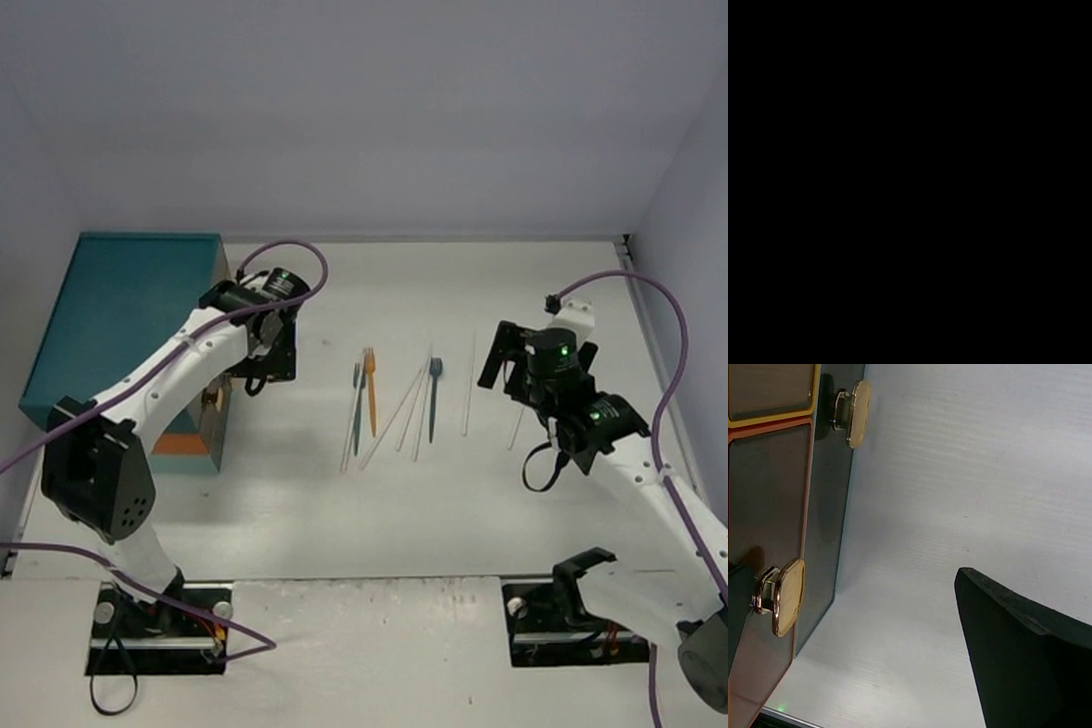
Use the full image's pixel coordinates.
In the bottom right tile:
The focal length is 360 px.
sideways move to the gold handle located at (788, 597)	3 cm left
